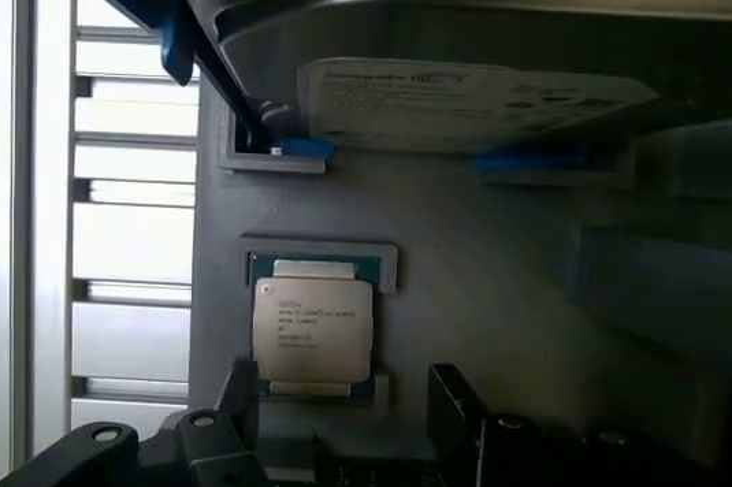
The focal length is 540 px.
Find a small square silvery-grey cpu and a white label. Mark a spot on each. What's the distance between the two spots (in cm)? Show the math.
Small square silvery-grey cpu: at (314, 328), depth: about 18.5 cm
White label: at (465, 101), depth: about 10.0 cm
Offset across the image: about 6.4 cm
Depth offset = 18.5 - 10.0 = 8.5 cm
Total distance = sqrt(offset across the image^2 + depth offset^2) = sqrt(6.4^2 + 8.5^2) = 10.6 cm
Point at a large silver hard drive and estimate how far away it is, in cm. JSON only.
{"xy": [411, 28], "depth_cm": 6.2}
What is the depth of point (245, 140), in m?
0.167
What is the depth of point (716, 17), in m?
0.054
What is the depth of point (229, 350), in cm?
19.9
